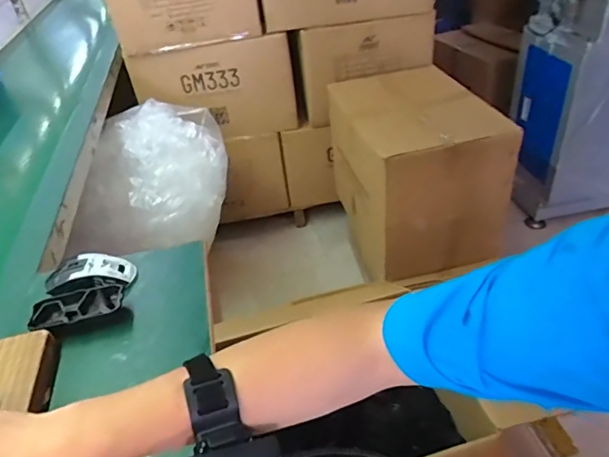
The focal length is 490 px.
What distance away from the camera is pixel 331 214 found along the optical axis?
1.966 metres

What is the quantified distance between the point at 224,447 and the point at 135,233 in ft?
3.046

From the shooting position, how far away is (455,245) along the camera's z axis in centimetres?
137.7

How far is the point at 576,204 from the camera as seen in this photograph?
2025 millimetres

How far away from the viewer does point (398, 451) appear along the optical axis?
2.939 ft

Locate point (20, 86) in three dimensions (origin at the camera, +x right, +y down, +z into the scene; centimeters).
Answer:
(-130.9, -65.5, 223.5)

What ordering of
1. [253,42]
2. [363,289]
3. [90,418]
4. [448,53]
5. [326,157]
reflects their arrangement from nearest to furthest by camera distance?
1. [90,418]
2. [363,289]
3. [253,42]
4. [326,157]
5. [448,53]

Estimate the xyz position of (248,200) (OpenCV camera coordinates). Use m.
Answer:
(-0.216, -0.109, 1.877)

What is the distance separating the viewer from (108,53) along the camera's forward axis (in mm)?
1440

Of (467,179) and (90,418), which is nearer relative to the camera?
(90,418)

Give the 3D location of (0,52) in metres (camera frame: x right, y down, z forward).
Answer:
(-1.325, -0.767, 2.117)

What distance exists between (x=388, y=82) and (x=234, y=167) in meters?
0.631

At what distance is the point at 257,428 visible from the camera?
37.8 centimetres

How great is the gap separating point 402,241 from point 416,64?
71.6 cm

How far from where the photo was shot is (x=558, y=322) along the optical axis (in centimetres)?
31.5

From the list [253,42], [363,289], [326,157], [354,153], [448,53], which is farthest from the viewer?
[448,53]

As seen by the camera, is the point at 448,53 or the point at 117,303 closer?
the point at 117,303

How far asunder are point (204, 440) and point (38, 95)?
2406mm

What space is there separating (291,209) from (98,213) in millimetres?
884

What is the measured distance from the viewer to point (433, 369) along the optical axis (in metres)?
0.367

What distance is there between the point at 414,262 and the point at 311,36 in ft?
2.578

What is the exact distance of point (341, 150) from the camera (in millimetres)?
1533

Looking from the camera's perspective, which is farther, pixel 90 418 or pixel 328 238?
pixel 328 238
